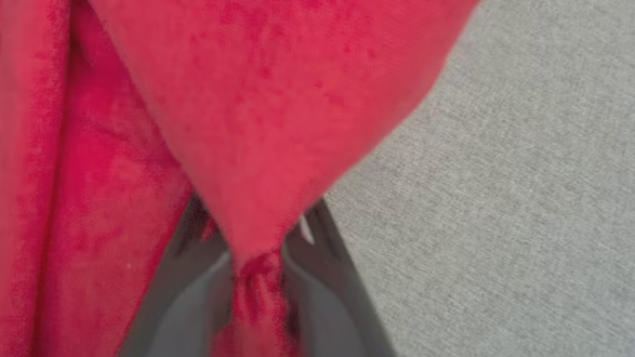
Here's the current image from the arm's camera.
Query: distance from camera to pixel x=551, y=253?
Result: 22.4cm
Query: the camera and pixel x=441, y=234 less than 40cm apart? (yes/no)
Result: yes
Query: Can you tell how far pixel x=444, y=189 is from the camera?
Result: 21.9cm
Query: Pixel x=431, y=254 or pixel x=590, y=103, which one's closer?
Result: pixel x=431, y=254
